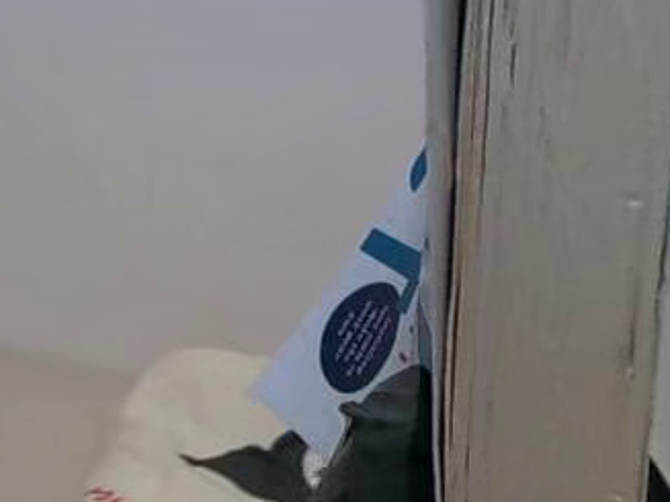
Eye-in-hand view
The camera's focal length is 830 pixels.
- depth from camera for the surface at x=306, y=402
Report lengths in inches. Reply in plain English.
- Seen from the camera, the surface at x=306, y=402 lies at a depth of 8.4 inches.
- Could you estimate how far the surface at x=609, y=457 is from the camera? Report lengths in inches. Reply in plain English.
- The surface at x=609, y=457 is at a depth of 2.3 inches.
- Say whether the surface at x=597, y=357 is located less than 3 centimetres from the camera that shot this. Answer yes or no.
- no
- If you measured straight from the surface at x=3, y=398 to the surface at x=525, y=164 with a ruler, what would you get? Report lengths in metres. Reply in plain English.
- The estimated distance from the surface at x=525, y=164 to the surface at x=3, y=398 is 0.920 metres.
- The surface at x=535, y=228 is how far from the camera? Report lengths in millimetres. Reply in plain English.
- Seen from the camera, the surface at x=535, y=228 lies at a depth of 61 millimetres.
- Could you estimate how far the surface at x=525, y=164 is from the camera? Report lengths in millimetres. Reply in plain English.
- The surface at x=525, y=164 sits 62 millimetres from the camera.
